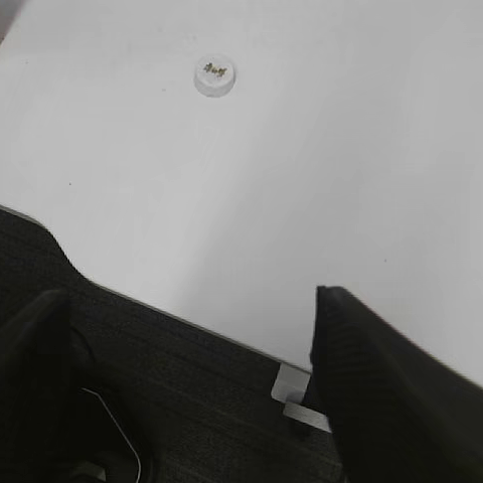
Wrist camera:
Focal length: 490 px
**How much jaw opening does the white cap require? Use centimeters. Tell me briefly.**
From the image, the width of the white cap is estimated at 2.8 centimetres.

**distance from camera to the white cap? Use centimeters. Tell me briefly.**
Along the camera's viewing axis, the white cap is 35.0 centimetres out.

